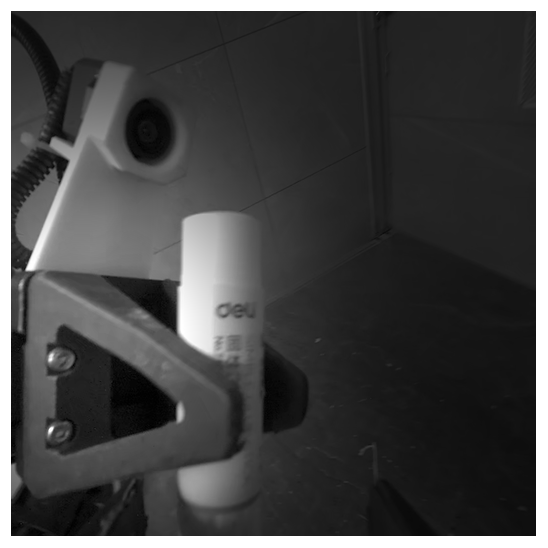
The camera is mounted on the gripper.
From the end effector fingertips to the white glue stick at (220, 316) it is 0.05 metres.
